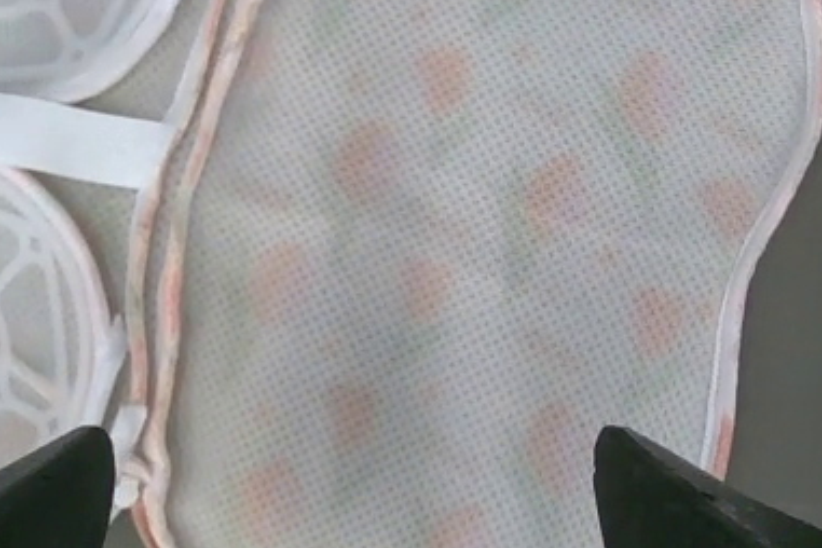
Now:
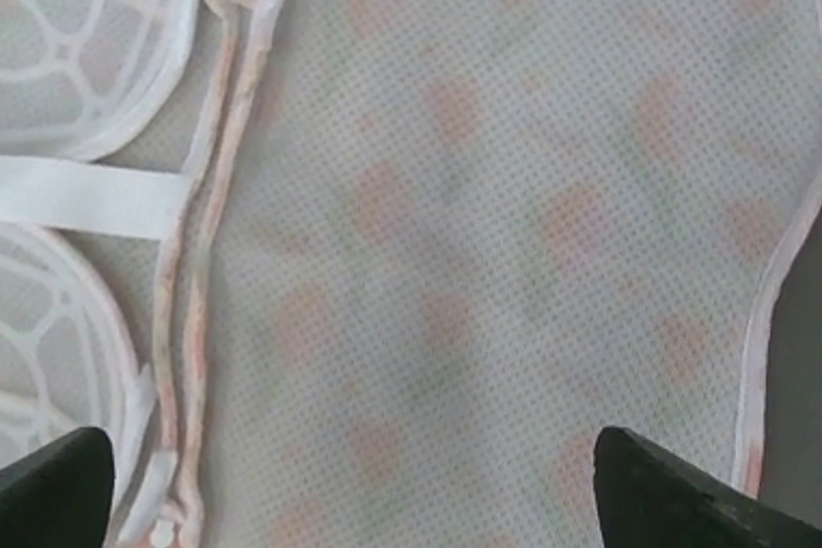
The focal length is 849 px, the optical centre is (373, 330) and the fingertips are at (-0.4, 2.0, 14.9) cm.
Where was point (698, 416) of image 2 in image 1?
[672, 388]
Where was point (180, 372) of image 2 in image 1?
[153, 325]
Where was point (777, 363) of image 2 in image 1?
[750, 338]
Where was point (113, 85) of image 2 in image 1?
[96, 27]
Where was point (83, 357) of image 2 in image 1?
[50, 306]
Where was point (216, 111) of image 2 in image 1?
[204, 60]
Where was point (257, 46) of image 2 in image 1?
out of view
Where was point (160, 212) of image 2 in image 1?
[140, 160]
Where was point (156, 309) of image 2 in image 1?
[131, 260]
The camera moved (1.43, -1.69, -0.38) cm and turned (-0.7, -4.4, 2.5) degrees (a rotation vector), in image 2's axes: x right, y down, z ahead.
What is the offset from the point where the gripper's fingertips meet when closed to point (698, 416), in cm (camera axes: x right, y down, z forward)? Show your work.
Match in image 1: (672, 388)
Lens distortion: small
Without the rotation = (672, 388) rotated by (0.7, 4.4, -2.5) degrees = (749, 364)
Parallax in y = 364 − 416 = -52 px
Pixels from centre = 364 − 330 = 34 px
Depth = (focal length × move down − pixels from centre × move ahead) ÷ parallax = (849 × (-1.69) − 34 × (-0.38)) ÷ (-52) = (-1434.81 − (-12.92)) ÷ (-52) = -1421.89 ÷ (-52) = 27.3 cm
Right of the camera = (x − centre x) × depth ÷ focal length = (698 − 373) × 27.3 ÷ 849 = 10.5 cm
Down from the camera = (y − centre y) × depth ÷ focal length = (416 − 330) × 27.3 ÷ 849 = 2.8 cm
Offset = (right, down, depth) − fingertips = (10.5, 2.8, 27.3) − (-0.4, 2.0, 14.9) = (10.9, 0.8, 12.4) cm
If I closed now, would that point be between the fingertips? no
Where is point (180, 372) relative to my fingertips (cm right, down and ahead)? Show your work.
Match in image 1: (153, 325)
Lens distortion: small
Without the rotation = (153, 325) rotated by (0.7, 4.4, -2.5) degrees = (221, 323)
Parallax in y = 323 − 372 = -49 px
Pixels from centre = 323 − 330 = -7 px
Depth = (focal length × move down − pixels from centre × move ahead) ÷ parallax = (849 × (-1.69) − (-7) × (-0.38)) ÷ (-49) = (-1434.81 − 2.66) ÷ (-49) = -1437.47 ÷ (-49) = 29.3 cm
Right of the camera = (x − centre x) × depth ÷ focal length = (180 − 373) × 29.3 ÷ 849 = -6.7 cm
Down from the camera = (y − centre y) × depth ÷ focal length = (372 − 330) × 29.3 ÷ 849 = 1.4 cm
Offset = (right, down, depth) − fingertips = (-6.7, 1.4, 29.3) − (-0.4, 2.0, 14.9) = (-6.3, -0.6, 14.4) cm
If I closed now, would that point be between the fingertips? no
